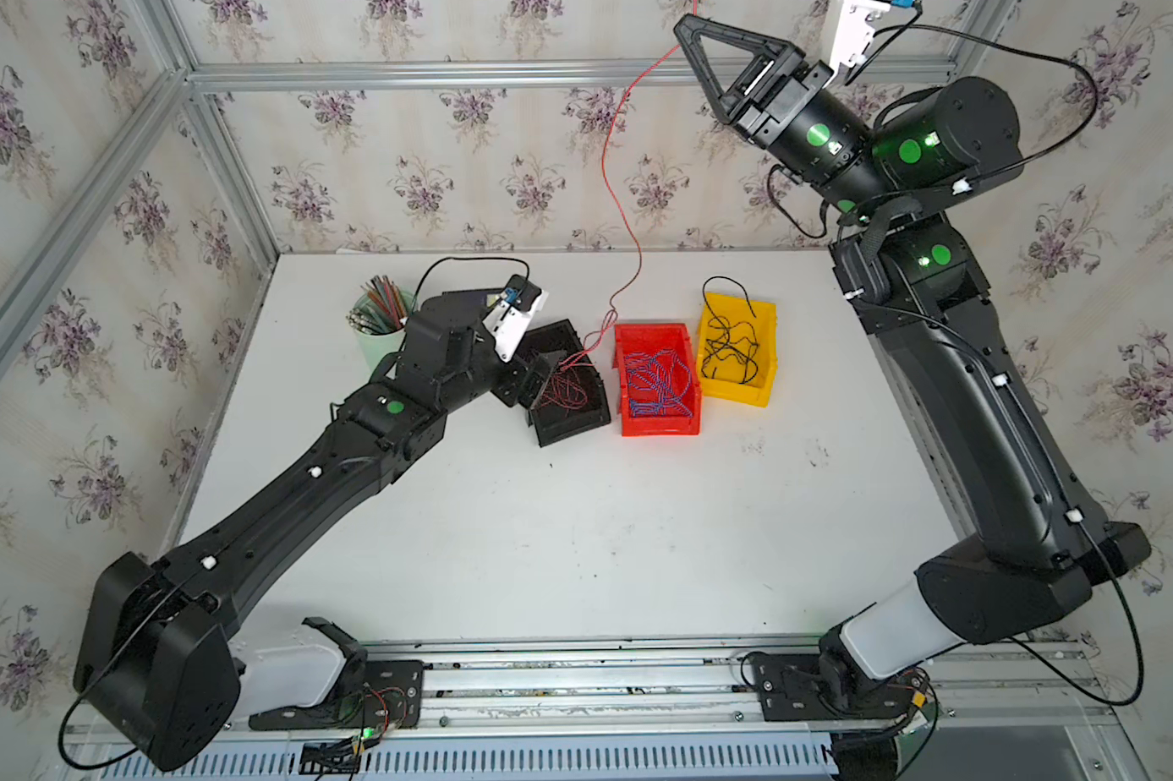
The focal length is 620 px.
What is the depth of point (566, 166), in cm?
113.5
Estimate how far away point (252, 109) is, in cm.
104.6
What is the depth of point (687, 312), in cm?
110.7
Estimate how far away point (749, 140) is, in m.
0.429
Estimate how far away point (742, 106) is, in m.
0.442
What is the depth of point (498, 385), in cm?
69.4
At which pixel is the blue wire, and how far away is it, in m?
(659, 382), 1.003 m
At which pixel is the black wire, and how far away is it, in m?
(730, 344), 1.068 m
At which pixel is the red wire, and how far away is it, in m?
(560, 388), 1.014 m
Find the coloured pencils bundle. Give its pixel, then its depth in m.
(382, 306), 0.974 m
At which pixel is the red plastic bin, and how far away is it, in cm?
(659, 379), 100.5 cm
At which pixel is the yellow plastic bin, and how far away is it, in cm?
(737, 338), 107.7 cm
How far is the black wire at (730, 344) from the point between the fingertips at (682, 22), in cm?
70.8
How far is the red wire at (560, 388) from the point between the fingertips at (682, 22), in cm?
66.1
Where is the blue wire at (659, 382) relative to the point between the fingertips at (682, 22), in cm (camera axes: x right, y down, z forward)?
8.5, 32.7, 55.2
